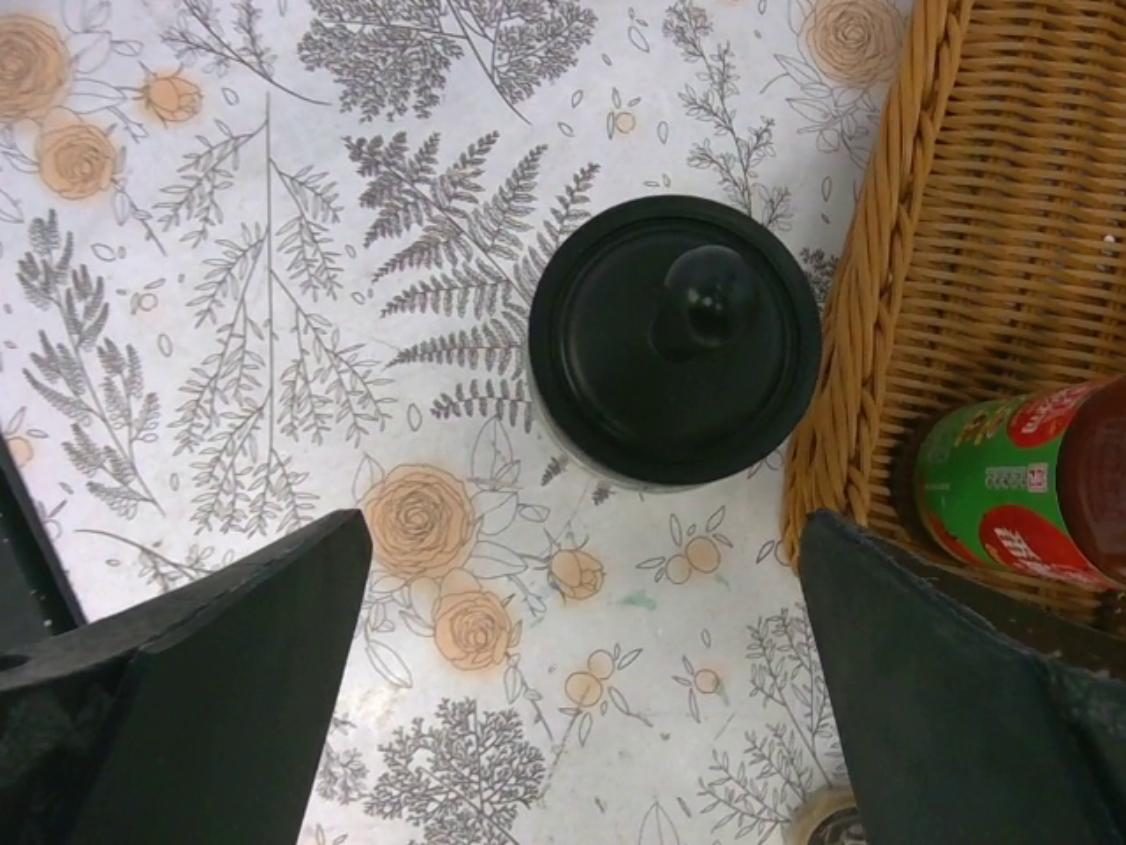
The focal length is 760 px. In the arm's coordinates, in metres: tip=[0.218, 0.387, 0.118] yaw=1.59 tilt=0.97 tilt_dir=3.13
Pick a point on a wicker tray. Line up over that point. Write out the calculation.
Wicker tray: at (1088, 236)
Where the gripper would land: (573, 516)
Error right in the picture ≈ 0.185 m
Error up in the picture ≈ 0.097 m
Picture right, in the arm's axes = (cos(yaw), sin(yaw)) = (cos(1.59), sin(1.59)) = (-0.019, 1.000)
Picture up, in the arm's axes = (-sin(yaw), cos(yaw)) = (-1.000, -0.019)
Move = error right × picture right + error up × picture up = 0.185 × (-0.019, 1.000) + 0.097 × (-1.000, -0.019) = (-0.101, 0.183) m
Goal = tip + move = (0.218, 0.387) + (-0.101, 0.183) = (0.117, 0.570) m
Distance to move = √((-0.101)² + 0.183²) = 0.209 m
Lined up before the move (within 0.02 m)? 0.209 ≥ 0.02, so no
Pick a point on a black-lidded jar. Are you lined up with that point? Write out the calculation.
Black-lidded jar: at (672, 342)
Where the gripper would land: (573, 516)
Error right in the picture ≈ 0.017 m
Error up in the picture ≈ 0.033 m
Picture right, in the arm's axes = (cos(yaw), sin(yaw)) = (cos(1.59), sin(1.59)) = (-0.019, 1.000)
Picture up, in the arm's axes = (-sin(yaw), cos(yaw)) = (-1.000, -0.019)
Move = error right × picture right + error up × picture up = 0.017 × (-0.019, 1.000) + 0.033 × (-1.000, -0.019) = (-0.033, 0.016) m
Goal = tip + move = (0.218, 0.387) + (-0.033, 0.016) = (0.185, 0.403) m
Distance to move = √((-0.033)² + 0.016²) = 0.037 m
Lined up (within 0.02 m)? 0.037 ≥ 0.02, so no
